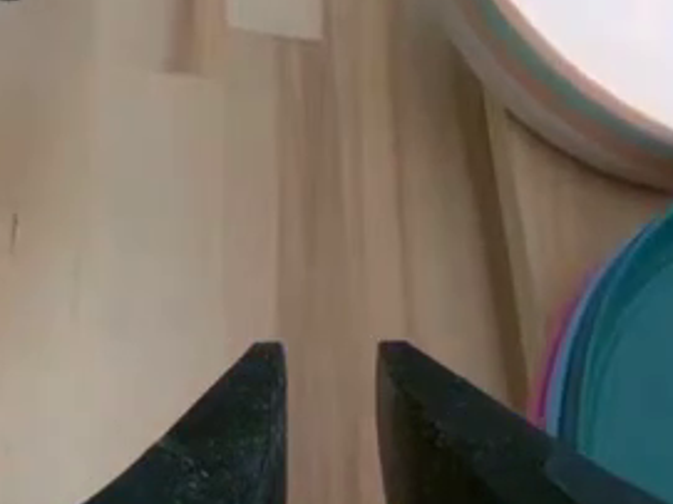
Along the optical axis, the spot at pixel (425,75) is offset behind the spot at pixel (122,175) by 6.4 centimetres.
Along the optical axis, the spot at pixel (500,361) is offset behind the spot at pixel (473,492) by 23.1 centimetres.
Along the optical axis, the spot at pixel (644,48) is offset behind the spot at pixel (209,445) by 24.8 centimetres.
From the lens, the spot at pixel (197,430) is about 7.7 centimetres away.
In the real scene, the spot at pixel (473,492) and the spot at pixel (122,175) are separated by 23.3 centimetres, point to point.
